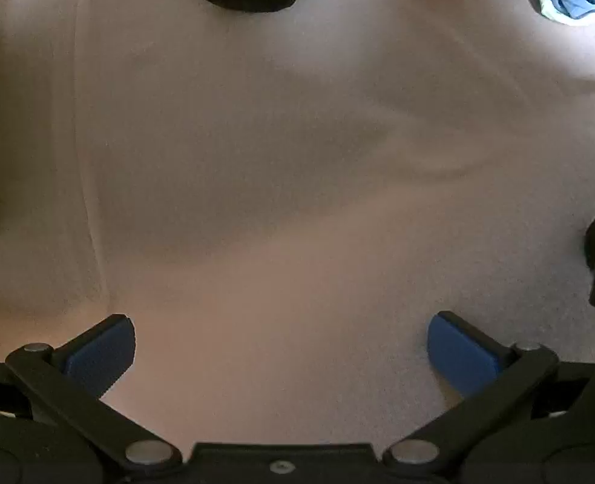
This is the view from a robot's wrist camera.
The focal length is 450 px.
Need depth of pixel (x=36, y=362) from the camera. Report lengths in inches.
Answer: approximately 3.3 inches
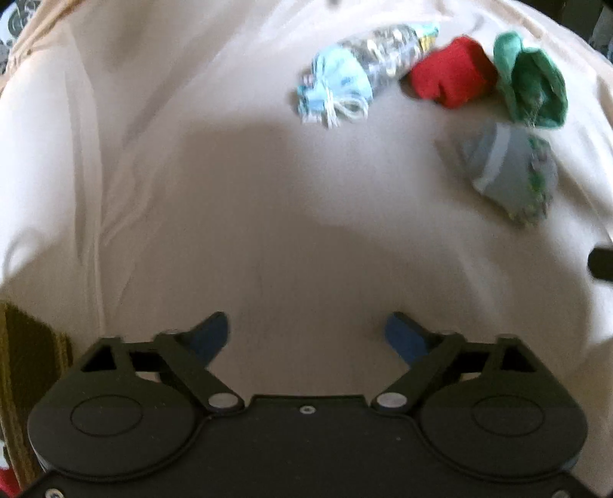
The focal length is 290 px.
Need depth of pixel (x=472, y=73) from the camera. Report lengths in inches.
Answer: approximately 5.8 inches
